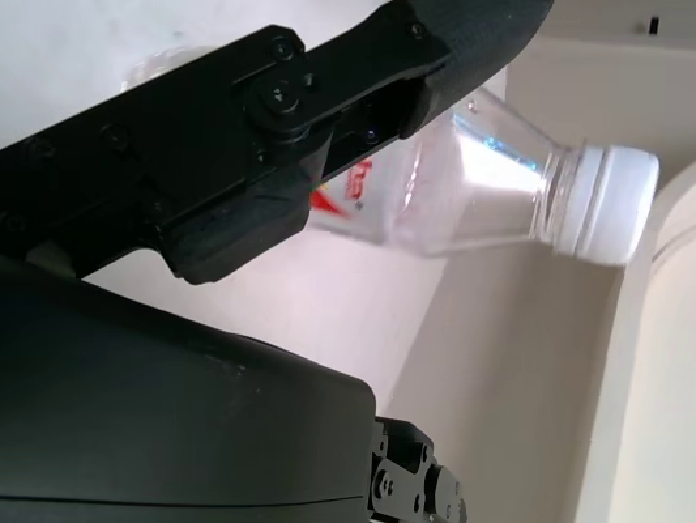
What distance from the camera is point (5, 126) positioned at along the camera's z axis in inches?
5.79

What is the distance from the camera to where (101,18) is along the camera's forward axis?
0.543ft

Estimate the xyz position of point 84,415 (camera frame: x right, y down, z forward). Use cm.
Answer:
(-2.8, 1.6, 5.5)

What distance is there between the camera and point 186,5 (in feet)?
0.644

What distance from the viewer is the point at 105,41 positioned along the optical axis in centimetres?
16.8

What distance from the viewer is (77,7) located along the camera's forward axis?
15.7 centimetres

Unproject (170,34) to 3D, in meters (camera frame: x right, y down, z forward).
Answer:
(-0.068, -0.087, 0.193)

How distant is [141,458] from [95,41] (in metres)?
0.154

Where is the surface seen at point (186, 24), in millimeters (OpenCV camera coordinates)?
(-64, -93, 198)

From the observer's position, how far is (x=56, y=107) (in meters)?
0.160

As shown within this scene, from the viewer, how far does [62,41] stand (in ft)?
0.509

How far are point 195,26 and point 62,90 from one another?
0.066 m

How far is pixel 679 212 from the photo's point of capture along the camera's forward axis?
0.940 meters

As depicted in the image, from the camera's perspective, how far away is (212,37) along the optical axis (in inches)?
8.39
